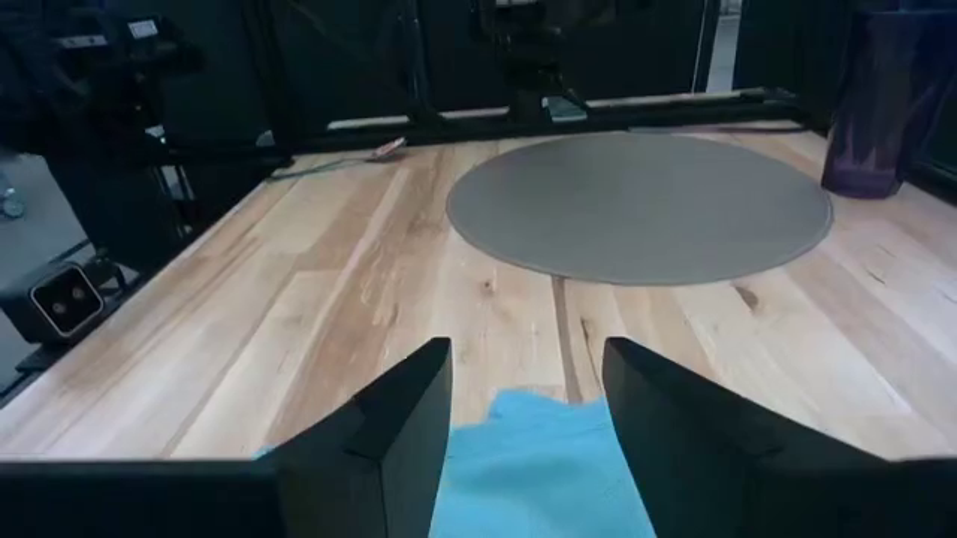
Input: Robot, is the napkin at (534, 464) under 0.3 metres from your finger tips? Return JSON.
Output: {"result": true}
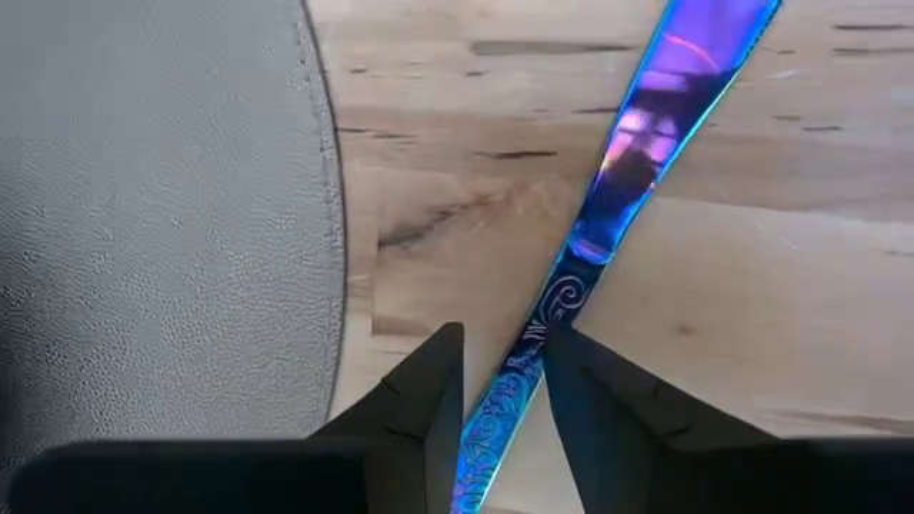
Input: Robot, is the blue knife at (644, 129) under 0.04 metres from your finger tips? Return JSON.
Output: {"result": false}
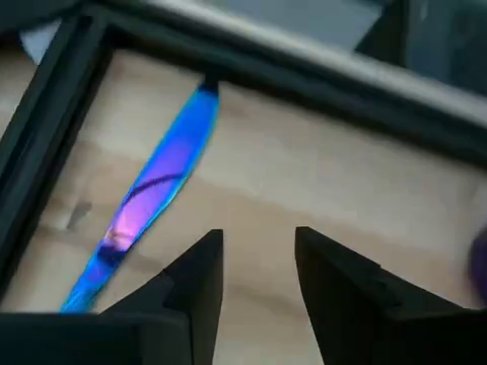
Input: Robot, is the knife under 0.09 metres from your finger tips? Return JSON.
Output: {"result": true}
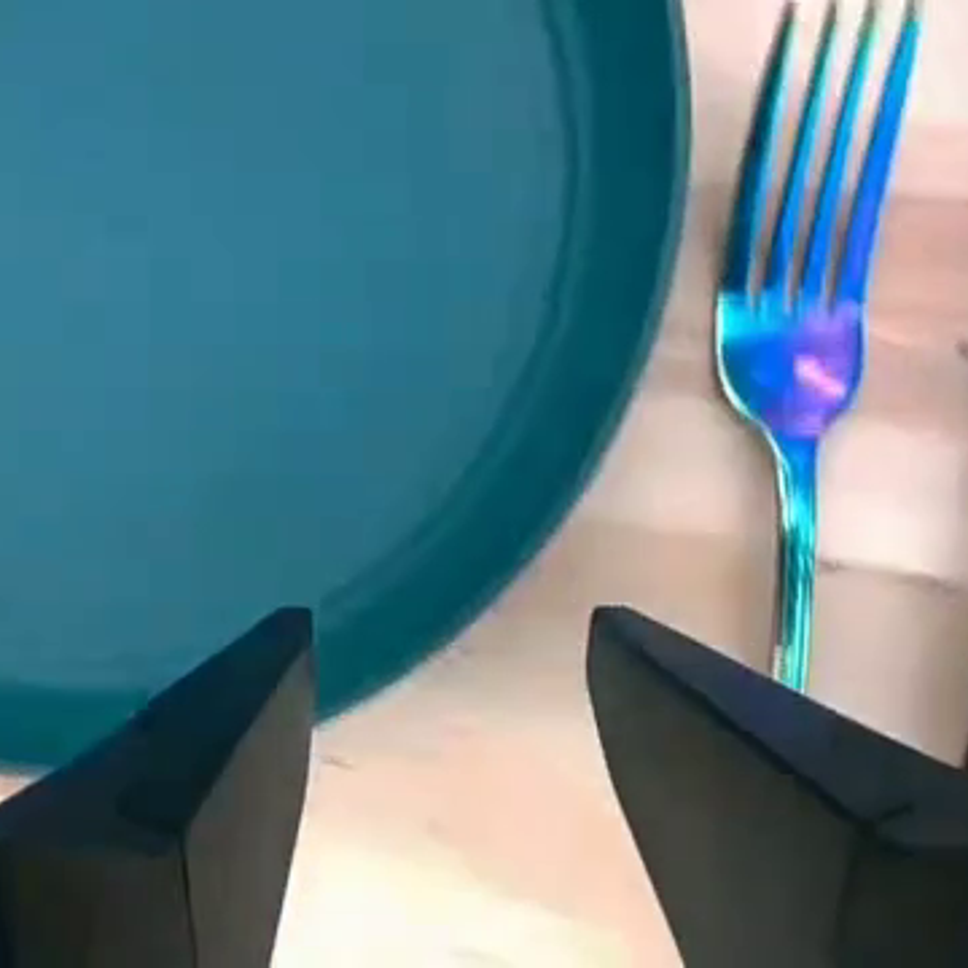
Input: Robot, is the blue fork at (805, 350) under 0.2 metres from your finger tips? Return JSON.
Output: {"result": true}
